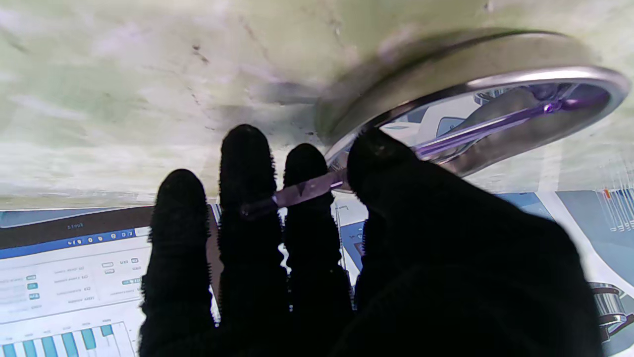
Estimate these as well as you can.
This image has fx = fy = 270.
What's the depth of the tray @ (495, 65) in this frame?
87 millimetres.
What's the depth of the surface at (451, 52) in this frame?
95 millimetres.
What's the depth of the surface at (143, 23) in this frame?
77 millimetres.
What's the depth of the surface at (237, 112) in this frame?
132 millimetres.
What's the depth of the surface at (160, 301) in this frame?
93 millimetres.
